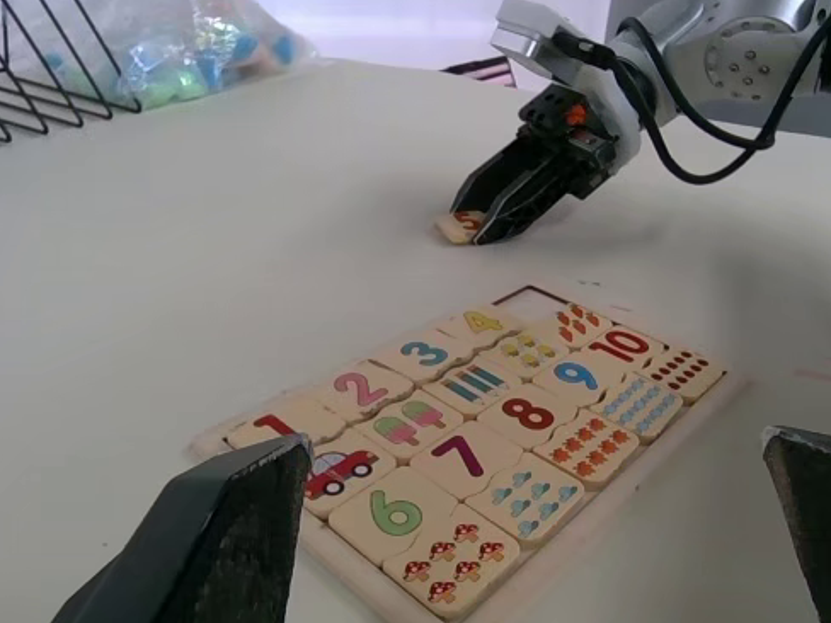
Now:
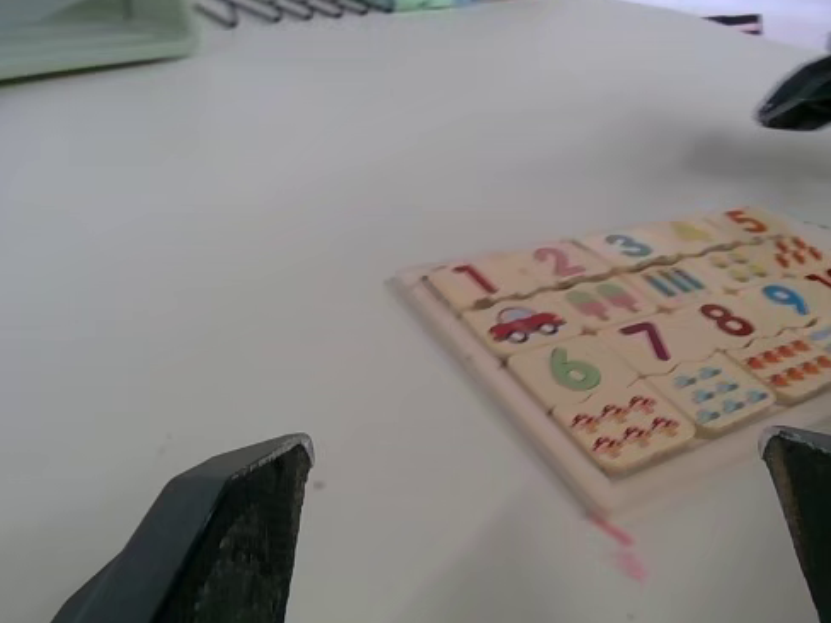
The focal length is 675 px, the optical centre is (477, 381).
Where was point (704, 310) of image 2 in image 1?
[505, 408]
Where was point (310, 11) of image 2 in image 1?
[45, 122]
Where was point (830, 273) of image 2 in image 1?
[608, 337]
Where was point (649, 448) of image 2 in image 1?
[482, 581]
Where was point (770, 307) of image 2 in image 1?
[564, 388]
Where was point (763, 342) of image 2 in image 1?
[564, 430]
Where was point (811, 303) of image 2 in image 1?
[598, 375]
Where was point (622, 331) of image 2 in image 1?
[433, 453]
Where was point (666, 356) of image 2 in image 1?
[479, 471]
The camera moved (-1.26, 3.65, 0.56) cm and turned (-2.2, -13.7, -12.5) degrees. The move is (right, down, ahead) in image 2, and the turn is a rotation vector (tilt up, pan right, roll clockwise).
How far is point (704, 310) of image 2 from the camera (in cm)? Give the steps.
Match in image 1: (505, 408)
Lens distortion: small
Corrected for the turn = (505, 408) rotated by (2.2, 13.7, 12.5) degrees = (666, 406)
Shift in y = 406 − 310 = 96 px
Pixels from centre = 406 − 381 = 25 px
Depth = (focal length × move down − pixels from centre × move ahead) / shift = (675 × 3.65 − 25 × 0.56) / 96 = (2463.75 − 14) / 96 = 2449.75 / 96 = 25.5 cm
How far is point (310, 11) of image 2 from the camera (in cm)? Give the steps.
Match in image 1: (45, 122)
Lens distortion: small
Corrected for the turn = (45, 122) rotated by (2.2, 13.7, 12.5) degrees = (300, 56)
Shift in y = 56 − 11 = 45 px
Pixels from centre = 56 − 381 = -325 px
Depth = (focal length × move down − pixels from centre × move ahead) / shift = (675 × 3.65 − (-325) × 0.56) / 45 = (2463.75 − (-182)) / 45 = 2645.75 / 45 = 58.8 cm
